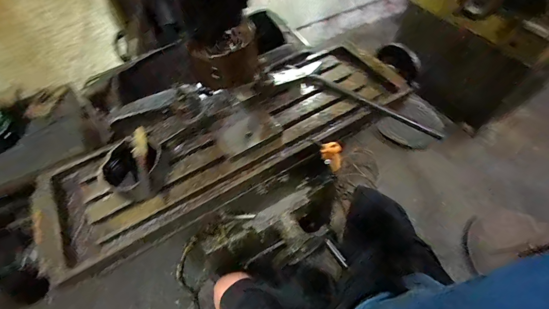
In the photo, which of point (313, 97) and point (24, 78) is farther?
point (24, 78)

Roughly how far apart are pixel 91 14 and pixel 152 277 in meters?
1.286

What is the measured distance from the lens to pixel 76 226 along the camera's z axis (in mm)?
540

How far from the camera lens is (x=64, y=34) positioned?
1.391 meters

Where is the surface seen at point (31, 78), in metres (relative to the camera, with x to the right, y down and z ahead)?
(-1.198, -0.373, 1.399)

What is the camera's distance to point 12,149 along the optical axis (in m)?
1.199

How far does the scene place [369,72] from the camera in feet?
2.367

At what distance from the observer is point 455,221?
1471 millimetres

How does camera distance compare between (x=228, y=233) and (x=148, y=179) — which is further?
(x=228, y=233)

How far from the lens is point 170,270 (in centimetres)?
126.7

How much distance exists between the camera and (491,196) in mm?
1386

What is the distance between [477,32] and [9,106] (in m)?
2.142

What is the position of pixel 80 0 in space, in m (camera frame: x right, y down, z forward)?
(-0.917, -0.730, 1.341)

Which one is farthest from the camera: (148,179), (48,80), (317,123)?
(48,80)

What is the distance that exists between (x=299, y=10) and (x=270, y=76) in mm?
1582

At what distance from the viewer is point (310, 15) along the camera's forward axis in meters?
2.005

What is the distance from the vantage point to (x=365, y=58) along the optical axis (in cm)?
73.5

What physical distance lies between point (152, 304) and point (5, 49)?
4.355ft

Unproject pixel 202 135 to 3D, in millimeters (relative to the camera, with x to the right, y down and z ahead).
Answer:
(-147, -38, 581)

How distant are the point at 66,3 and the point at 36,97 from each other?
0.467m

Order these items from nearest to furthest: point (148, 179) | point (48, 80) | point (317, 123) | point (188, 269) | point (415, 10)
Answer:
point (148, 179) < point (317, 123) < point (188, 269) < point (48, 80) < point (415, 10)

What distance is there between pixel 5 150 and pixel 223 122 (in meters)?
1.171

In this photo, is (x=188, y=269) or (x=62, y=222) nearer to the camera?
(x=62, y=222)
